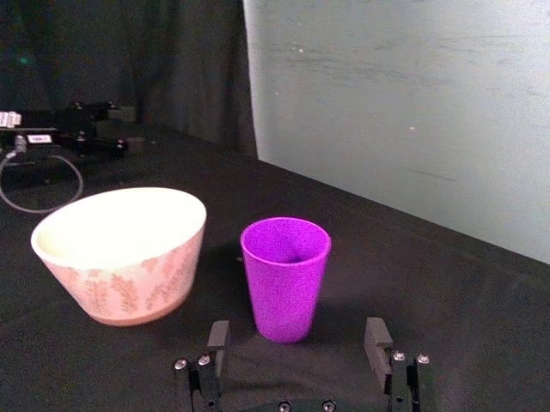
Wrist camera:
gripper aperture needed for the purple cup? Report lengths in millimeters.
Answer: 53
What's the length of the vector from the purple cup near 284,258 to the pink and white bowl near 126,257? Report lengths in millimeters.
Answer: 166
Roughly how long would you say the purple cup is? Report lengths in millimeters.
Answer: 99
